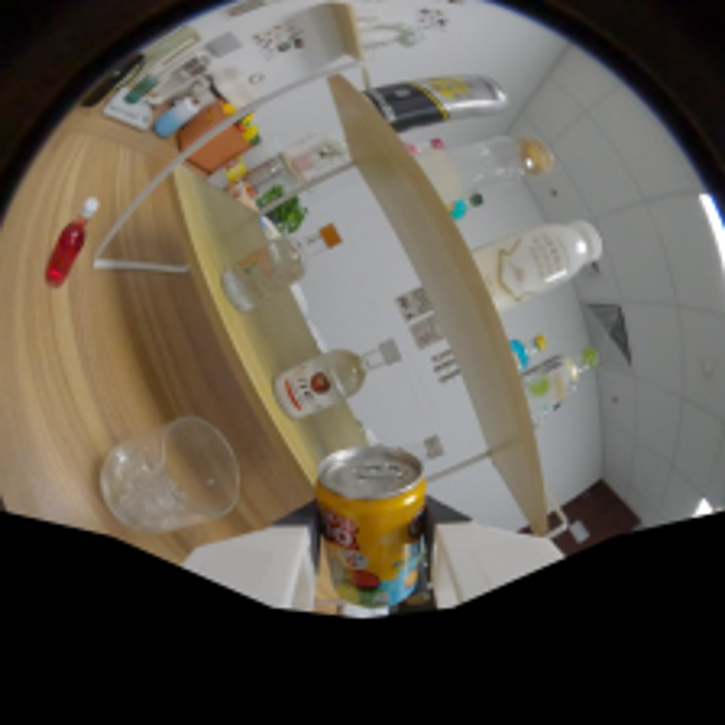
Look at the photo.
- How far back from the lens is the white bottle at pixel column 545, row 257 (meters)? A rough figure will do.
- 0.17 m
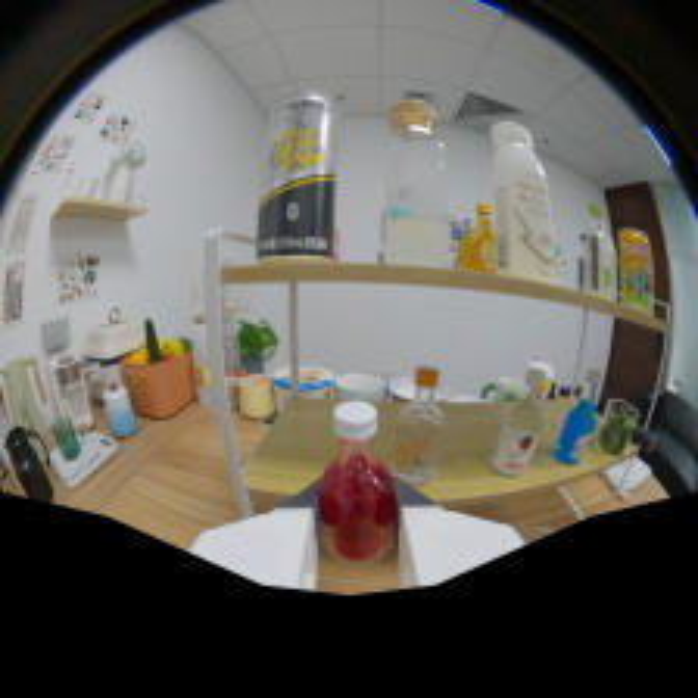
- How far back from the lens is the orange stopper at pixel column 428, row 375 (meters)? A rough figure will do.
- 0.19 m
